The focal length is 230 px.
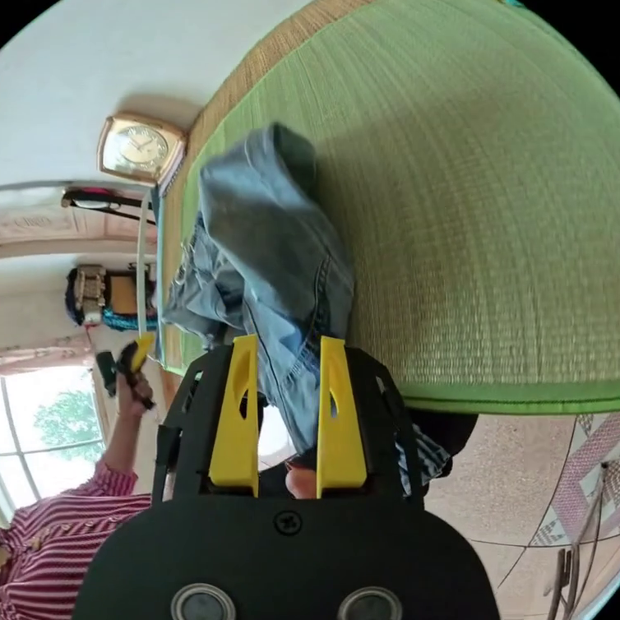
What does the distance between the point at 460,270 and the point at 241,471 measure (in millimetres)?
234

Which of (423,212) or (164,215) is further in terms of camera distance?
(164,215)

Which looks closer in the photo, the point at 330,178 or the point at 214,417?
the point at 214,417

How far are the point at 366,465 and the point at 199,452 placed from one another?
0.052m

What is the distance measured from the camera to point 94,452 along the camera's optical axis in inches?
81.67

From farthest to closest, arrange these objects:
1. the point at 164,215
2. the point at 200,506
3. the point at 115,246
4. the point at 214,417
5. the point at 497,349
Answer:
the point at 115,246 > the point at 164,215 > the point at 497,349 > the point at 214,417 > the point at 200,506

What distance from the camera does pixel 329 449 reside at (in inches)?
2.49

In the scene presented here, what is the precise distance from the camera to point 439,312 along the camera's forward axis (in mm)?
207

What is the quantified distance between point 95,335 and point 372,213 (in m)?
3.364

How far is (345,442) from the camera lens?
65 millimetres

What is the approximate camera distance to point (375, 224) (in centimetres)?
25.9

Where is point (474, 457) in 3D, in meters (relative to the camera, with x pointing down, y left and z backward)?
(0.489, -0.602, -0.594)

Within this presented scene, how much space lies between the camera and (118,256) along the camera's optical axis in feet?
5.683

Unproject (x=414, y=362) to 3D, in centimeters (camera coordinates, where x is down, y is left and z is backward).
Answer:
(5.0, -10.7, -21.8)

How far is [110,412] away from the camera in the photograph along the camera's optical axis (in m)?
2.339

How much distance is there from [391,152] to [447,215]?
0.111m

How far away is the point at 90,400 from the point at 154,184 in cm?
330.6

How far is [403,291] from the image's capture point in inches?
9.19

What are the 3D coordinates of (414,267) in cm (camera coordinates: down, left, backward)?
(-4.5, -10.7, -22.7)

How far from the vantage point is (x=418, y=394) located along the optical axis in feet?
0.695

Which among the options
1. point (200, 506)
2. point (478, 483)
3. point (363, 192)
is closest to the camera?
point (200, 506)

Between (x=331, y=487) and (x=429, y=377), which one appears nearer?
(x=331, y=487)

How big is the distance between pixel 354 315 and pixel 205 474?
0.774 feet
